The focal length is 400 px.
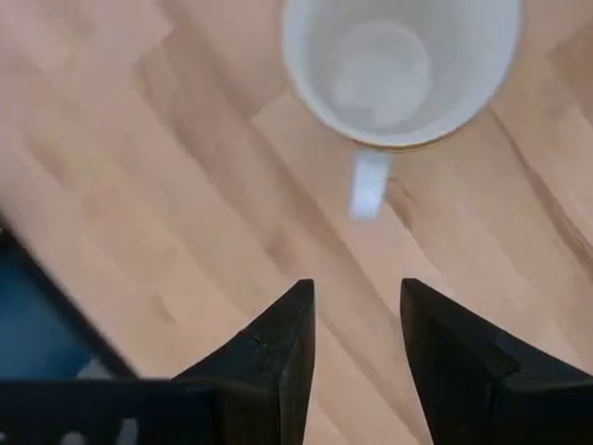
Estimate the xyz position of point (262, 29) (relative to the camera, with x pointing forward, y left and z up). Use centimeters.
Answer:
(27.1, 2.2, 12.9)

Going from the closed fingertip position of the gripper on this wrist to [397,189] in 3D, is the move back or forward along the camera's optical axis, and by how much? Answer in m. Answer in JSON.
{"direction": "forward", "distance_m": 0.171}

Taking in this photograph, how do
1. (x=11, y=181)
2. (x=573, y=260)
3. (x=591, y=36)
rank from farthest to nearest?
(x=11, y=181) > (x=573, y=260) > (x=591, y=36)

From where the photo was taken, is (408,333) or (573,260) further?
(573,260)

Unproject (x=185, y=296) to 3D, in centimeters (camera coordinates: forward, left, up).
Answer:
(31.3, 8.3, -5.6)

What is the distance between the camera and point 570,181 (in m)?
0.264

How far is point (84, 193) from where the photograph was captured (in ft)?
1.007

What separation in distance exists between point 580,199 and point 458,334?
0.259 metres

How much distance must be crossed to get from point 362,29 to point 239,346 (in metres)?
0.250

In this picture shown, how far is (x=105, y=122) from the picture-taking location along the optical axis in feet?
0.969

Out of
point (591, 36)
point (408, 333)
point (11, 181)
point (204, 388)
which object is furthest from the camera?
point (11, 181)

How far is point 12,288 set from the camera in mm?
325

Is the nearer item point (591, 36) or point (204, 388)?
point (204, 388)

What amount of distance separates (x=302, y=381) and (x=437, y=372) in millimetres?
28

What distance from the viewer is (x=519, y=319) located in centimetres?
28.6

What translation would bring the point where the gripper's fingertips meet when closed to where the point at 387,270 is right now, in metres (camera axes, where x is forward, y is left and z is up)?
(0.183, -0.048, -0.016)

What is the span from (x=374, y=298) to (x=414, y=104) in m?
0.141

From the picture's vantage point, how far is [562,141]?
26.0 cm

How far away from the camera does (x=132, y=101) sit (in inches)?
11.43

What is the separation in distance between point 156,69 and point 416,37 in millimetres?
178

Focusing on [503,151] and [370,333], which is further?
[370,333]

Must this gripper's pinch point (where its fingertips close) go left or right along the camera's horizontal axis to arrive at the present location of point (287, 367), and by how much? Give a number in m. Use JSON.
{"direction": "left", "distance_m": 0.020}

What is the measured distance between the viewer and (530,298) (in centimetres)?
28.2

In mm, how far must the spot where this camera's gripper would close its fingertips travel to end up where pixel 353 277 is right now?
189

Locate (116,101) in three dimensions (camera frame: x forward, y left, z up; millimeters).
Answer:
(292, 126, 85)

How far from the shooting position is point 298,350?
74 mm

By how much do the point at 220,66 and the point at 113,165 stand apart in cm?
10.6
